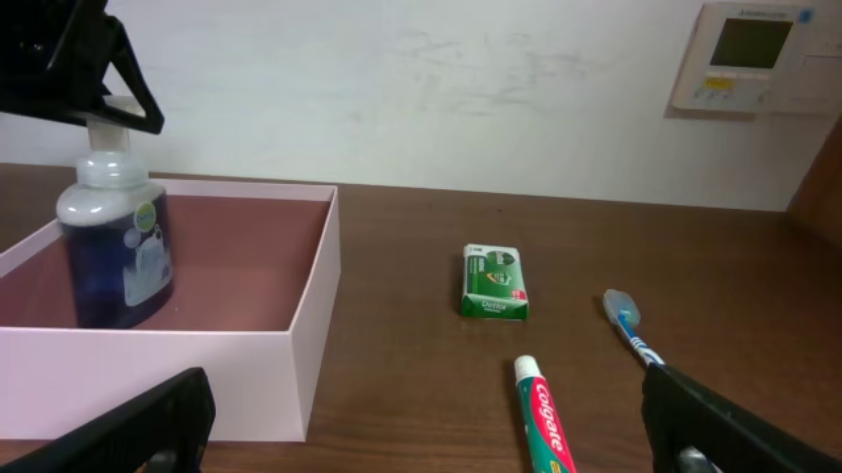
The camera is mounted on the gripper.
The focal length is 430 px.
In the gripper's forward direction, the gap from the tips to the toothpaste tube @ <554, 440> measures 109 millimeters.
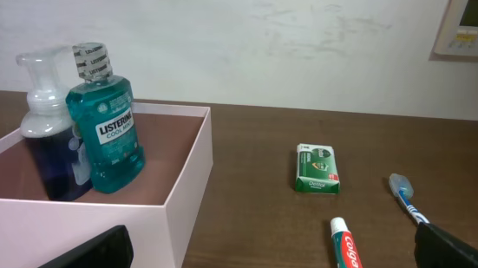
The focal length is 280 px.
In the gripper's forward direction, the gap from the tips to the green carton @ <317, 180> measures 238 millimeters.
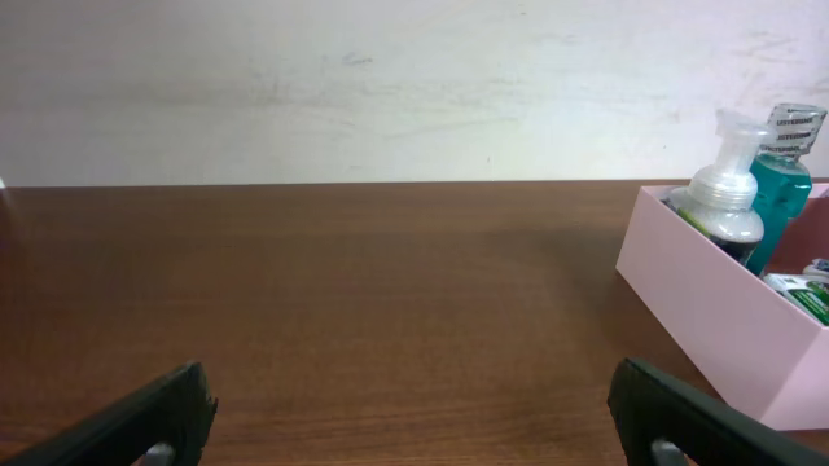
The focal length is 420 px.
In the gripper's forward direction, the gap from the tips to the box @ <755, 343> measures 141 millimeters.
